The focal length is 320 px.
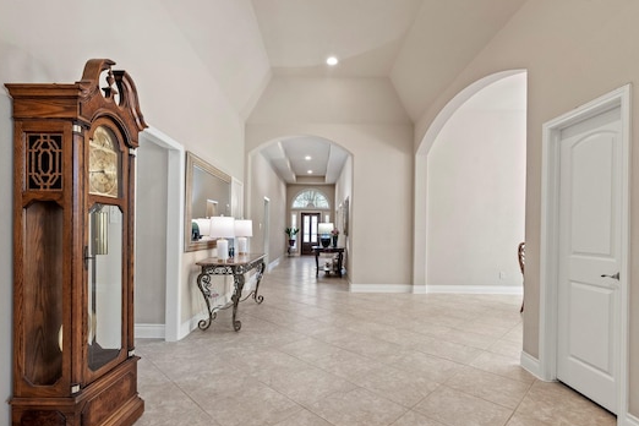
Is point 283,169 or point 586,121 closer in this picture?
point 586,121

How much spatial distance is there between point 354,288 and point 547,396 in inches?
159

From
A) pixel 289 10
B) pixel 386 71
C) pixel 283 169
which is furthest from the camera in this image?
pixel 283 169

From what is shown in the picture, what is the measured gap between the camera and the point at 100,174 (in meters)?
1.78

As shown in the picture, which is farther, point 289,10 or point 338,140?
point 338,140

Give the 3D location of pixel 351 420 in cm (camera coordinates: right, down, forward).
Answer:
(20, 130, 193)

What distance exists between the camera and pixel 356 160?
636 cm

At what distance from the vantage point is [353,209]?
6411mm

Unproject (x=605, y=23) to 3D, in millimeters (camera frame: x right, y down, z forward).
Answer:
(1858, -1222, 2177)

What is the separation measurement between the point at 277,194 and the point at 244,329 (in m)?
8.21

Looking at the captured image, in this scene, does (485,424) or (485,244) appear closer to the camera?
(485,424)

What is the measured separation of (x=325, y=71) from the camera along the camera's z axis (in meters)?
5.70

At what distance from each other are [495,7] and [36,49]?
12.1 ft

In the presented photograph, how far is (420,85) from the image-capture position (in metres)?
5.27

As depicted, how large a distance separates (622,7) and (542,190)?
124 centimetres

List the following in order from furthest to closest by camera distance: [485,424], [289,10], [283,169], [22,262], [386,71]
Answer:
[283,169] → [386,71] → [289,10] → [485,424] → [22,262]

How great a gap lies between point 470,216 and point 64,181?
639cm

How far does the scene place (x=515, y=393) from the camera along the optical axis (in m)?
2.32

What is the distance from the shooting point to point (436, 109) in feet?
16.9

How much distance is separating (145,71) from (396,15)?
10.4ft

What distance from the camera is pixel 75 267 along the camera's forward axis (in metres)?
1.51

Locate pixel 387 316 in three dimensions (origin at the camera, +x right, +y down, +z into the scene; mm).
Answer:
(964, 1479, 4472)

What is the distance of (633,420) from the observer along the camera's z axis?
1.80 metres
